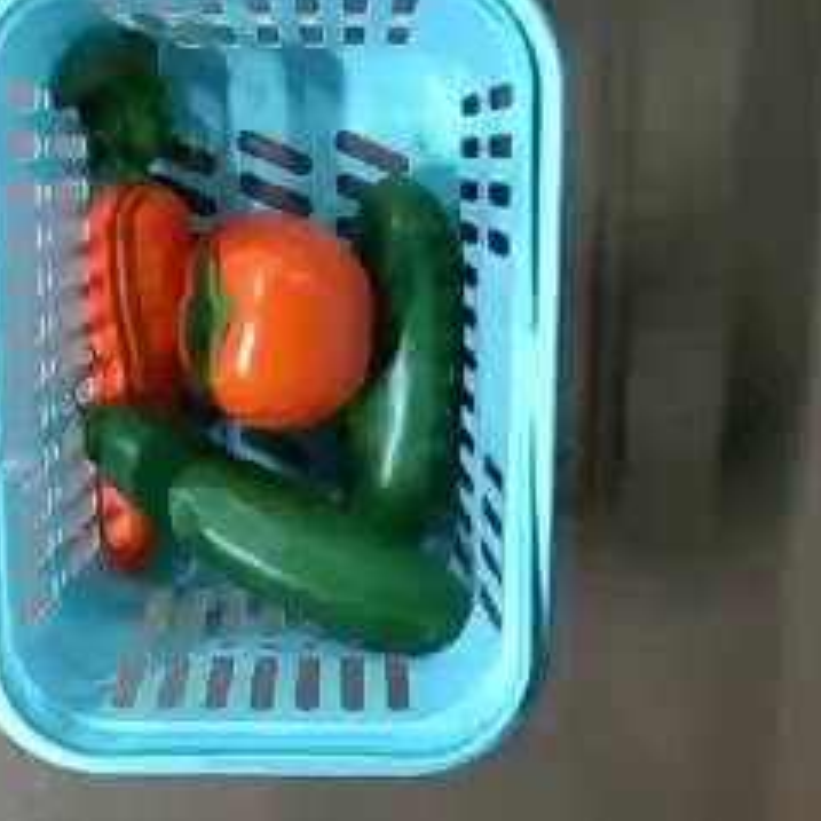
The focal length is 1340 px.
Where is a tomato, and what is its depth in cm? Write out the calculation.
Pixel: (279, 304)
Endpoints: (276, 214), (276, 427)
Apparent span = 427 − 214 = 213 px
True span ≈ 8.1 cm
Distance = focal length × true span / apparent span = 1340 × 8.1 / 213 = 51.0 cm
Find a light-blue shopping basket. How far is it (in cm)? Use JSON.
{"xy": [331, 63], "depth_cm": 55.7}
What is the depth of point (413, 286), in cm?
53.4
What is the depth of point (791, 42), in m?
0.556
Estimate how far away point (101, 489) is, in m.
0.570
